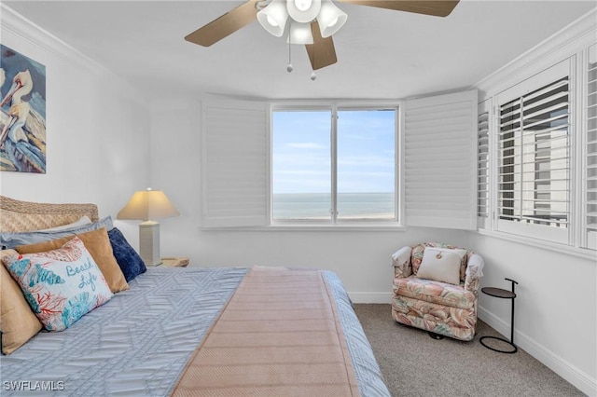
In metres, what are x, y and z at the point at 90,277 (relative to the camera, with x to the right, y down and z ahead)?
(-1.11, 0.42, 1.65)

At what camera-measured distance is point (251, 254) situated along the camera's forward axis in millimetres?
3777

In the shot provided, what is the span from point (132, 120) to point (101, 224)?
1.56 m

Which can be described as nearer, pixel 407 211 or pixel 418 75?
pixel 418 75

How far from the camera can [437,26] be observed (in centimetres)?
207

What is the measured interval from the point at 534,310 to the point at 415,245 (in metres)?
1.31

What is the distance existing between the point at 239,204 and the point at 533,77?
10.1 feet

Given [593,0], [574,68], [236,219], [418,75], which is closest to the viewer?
[593,0]

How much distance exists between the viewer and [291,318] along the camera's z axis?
1495mm

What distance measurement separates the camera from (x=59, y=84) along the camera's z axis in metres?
2.39

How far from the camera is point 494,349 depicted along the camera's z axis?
8.67 ft

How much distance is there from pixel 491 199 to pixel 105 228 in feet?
11.3

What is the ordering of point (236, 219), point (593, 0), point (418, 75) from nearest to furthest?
point (593, 0)
point (418, 75)
point (236, 219)

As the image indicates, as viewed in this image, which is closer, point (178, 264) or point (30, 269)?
point (30, 269)

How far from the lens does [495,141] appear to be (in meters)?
3.05

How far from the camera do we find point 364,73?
2.91 meters

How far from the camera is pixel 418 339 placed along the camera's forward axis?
2.78m

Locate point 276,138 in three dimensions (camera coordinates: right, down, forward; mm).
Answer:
(-278, -763, 3914)

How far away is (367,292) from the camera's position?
3746 millimetres

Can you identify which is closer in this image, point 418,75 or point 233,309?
point 233,309

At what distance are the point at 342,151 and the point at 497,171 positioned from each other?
5.46 feet

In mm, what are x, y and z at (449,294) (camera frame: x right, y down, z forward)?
(1337, 857, 2740)

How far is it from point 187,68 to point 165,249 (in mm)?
2123
